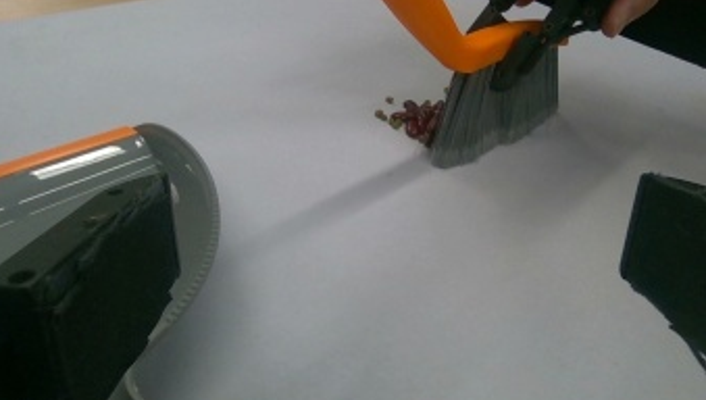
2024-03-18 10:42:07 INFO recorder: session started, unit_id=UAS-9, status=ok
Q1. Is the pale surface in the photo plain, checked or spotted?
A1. Plain

Q2. How far is point (342, 253) from me, looking through this camera? Use centimeters.
A2. The range from the camera to point (342, 253) is 22 centimetres.

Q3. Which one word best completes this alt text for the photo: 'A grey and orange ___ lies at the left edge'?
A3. Dustpan

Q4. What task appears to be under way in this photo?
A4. Sweeping up small pieces

Q5. Quick one: depth of the bristles near (494, 115)? Use centimeters.
A5. Measured from the camera, the bristles near (494, 115) are 30 centimetres away.

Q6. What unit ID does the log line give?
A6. The log line gives the unit ID as UAS-9.

Q7. Camera distance of point (590, 280)? Use centimeters.
A7. The range from the camera to point (590, 280) is 23 centimetres.

Q8. what depth is point (51, 190) at
Use centimeters.
A8. From the lens, point (51, 190) is about 21 centimetres away.

